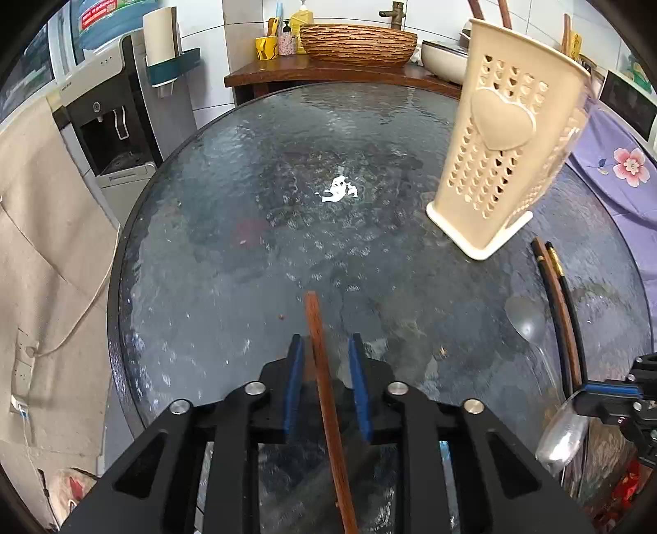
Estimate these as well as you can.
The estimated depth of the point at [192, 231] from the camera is 18 cm.
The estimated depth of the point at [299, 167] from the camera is 22 cm.
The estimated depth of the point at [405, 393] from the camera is 7 cm.
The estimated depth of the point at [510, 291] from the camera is 15 cm.
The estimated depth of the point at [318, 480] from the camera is 9 cm.
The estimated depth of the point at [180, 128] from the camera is 61 cm.
